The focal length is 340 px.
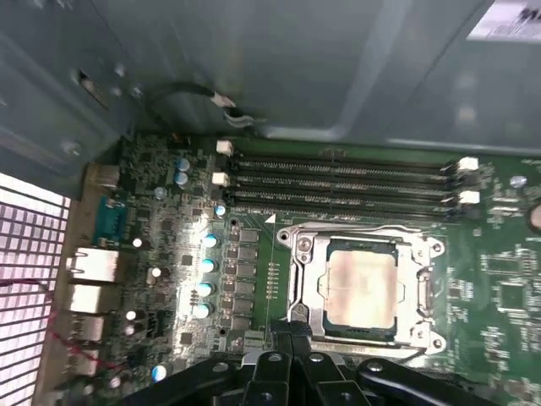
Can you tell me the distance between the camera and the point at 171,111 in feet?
0.621

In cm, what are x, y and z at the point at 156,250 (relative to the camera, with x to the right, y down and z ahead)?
(-7.1, 2.7, 21.2)

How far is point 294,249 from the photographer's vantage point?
8.07 inches

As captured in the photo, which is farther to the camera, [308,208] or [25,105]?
[308,208]

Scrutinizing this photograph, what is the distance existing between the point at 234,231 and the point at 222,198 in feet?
0.080

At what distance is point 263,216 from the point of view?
21.4 cm

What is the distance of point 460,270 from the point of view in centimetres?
20.3

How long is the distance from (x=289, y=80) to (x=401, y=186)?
0.335 feet

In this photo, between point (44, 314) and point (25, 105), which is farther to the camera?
point (44, 314)

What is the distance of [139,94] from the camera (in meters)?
0.176

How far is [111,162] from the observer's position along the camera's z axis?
21.3cm

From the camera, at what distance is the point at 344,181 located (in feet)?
0.705

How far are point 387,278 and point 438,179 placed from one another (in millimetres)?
72

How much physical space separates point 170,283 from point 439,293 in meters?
0.165

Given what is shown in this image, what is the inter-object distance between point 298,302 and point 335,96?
0.117 metres

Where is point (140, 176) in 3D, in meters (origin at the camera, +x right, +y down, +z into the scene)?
(-0.085, -0.021, 0.222)

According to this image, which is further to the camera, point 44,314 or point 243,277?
point 243,277

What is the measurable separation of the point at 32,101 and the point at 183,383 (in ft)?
0.369

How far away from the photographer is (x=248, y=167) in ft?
0.712

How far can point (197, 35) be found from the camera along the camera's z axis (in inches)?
5.31

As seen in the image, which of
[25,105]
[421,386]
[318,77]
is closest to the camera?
[421,386]

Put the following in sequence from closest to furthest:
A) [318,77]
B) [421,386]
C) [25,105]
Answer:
[421,386]
[25,105]
[318,77]

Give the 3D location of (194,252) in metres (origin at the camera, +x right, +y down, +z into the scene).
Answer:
(-0.047, 0.028, 0.211)
